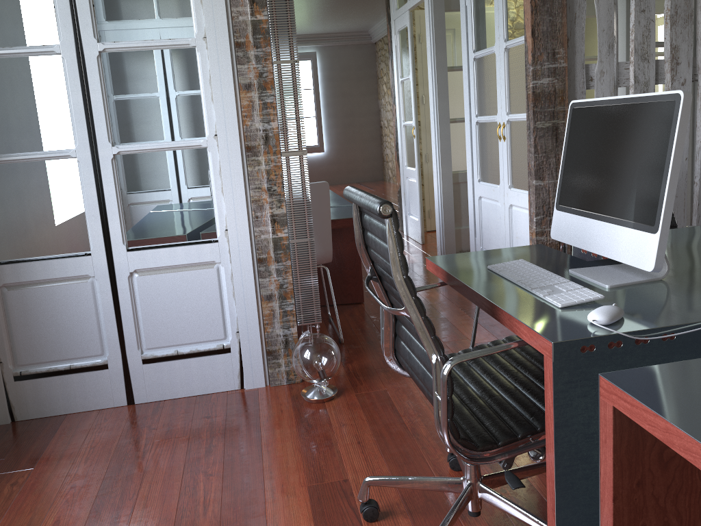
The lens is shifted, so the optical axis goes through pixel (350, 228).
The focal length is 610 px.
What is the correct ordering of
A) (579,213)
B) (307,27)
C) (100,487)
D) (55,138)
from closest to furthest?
(579,213) < (100,487) < (55,138) < (307,27)

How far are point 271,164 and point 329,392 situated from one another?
3.47 ft

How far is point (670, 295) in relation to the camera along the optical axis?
1.46 m

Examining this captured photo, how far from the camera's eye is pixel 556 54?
109 inches

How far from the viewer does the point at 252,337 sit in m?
2.84

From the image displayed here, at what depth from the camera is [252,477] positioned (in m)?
2.14

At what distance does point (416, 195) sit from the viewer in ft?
19.4

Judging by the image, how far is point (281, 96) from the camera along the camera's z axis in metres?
2.67

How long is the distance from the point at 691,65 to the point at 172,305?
8.96 feet

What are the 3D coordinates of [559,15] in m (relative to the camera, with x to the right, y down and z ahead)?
(0.95, -0.97, 2.75)

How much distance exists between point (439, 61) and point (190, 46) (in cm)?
283

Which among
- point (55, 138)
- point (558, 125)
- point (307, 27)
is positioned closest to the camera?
point (55, 138)

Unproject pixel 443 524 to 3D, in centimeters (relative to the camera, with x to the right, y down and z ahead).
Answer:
(24, 77, 158)

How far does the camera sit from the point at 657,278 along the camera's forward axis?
159 centimetres

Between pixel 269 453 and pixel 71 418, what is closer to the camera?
pixel 269 453

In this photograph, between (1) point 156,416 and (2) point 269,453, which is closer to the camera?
(2) point 269,453

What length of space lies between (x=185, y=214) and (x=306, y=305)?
0.69 metres

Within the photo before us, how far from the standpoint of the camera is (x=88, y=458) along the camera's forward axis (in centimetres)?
235

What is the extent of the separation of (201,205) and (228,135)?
1.11 feet

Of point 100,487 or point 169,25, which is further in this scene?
point 169,25

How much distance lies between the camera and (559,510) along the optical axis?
4.23ft

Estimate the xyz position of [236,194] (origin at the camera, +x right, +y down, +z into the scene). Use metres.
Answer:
(-0.51, -0.16, 2.72)

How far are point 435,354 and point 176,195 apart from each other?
168 centimetres
